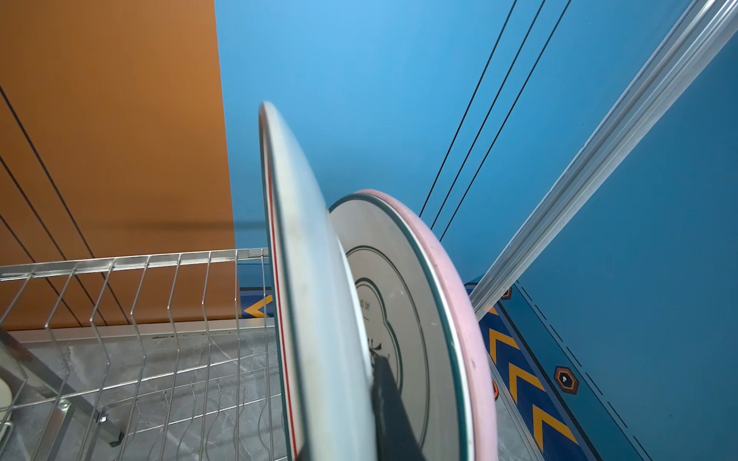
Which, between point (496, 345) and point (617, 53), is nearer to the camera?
point (617, 53)

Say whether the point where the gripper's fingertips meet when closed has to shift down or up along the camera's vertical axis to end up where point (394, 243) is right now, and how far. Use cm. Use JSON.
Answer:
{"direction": "up", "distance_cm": 4.0}

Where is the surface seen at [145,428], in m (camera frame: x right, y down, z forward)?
(-0.321, 0.288, 0.386)

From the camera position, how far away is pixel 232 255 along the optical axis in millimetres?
252

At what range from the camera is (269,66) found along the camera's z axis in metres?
0.292

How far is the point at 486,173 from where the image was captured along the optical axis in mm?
455

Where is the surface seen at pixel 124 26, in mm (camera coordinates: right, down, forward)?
(-226, -177, 248)

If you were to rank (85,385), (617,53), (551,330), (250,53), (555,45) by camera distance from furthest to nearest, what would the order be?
(551,330), (85,385), (617,53), (555,45), (250,53)

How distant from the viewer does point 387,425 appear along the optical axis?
0.064 m

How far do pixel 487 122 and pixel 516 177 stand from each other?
13.9 centimetres

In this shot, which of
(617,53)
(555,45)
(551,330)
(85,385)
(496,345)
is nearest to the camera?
(555,45)

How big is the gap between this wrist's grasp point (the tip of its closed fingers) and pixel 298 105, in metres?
0.307

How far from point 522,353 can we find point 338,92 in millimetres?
642

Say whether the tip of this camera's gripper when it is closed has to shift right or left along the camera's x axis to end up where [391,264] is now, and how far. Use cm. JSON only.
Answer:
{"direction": "right", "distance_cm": 1.8}

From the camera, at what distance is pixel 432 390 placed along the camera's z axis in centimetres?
11.2

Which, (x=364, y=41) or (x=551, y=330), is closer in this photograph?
(x=364, y=41)

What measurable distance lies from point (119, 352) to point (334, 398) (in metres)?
0.590

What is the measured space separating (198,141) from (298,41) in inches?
6.65

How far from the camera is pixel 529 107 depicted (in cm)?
39.2

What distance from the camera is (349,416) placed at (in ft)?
0.210

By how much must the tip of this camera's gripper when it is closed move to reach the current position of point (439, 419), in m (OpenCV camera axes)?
(0.033, 0.024, 0.011)

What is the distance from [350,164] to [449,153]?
0.160m

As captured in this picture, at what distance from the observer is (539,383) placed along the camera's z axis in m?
0.547

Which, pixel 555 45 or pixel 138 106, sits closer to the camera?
pixel 138 106

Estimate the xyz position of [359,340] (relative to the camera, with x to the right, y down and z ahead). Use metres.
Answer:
(0.000, 0.034, 0.080)

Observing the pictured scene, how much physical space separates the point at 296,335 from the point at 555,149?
0.544 m

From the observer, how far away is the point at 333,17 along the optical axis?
0.905ft
